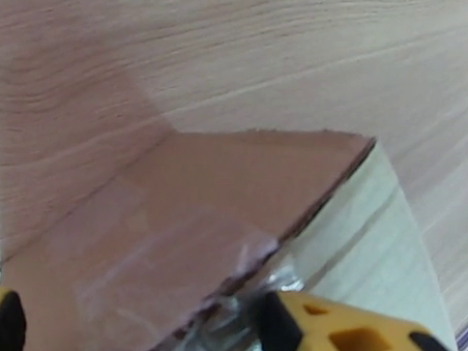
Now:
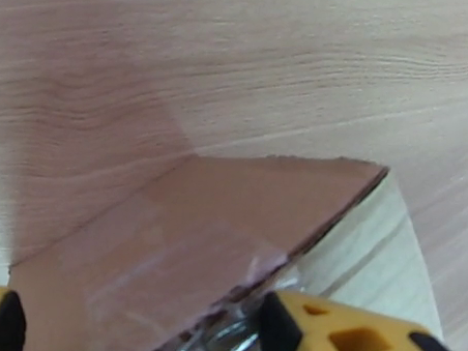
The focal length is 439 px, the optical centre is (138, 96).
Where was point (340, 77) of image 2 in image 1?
[302, 23]
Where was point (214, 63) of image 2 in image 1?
[166, 26]
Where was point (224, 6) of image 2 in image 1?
out of view
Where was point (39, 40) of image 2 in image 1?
out of view
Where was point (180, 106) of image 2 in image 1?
[136, 74]
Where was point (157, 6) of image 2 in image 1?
out of view
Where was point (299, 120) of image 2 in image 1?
[265, 73]
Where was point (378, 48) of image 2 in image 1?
out of view
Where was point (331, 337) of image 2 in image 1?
on the gripper
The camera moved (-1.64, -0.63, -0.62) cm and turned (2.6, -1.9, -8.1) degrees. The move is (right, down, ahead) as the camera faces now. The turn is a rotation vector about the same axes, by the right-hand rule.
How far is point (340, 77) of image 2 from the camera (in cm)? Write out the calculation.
Match in image 1: (302, 23)
Lens distortion: too large to triangulate
Depth ≈ 28.5 cm
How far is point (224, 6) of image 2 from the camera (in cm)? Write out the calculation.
Match in image 1: out of view, so can't triangulate
Depth ≈ 26.5 cm
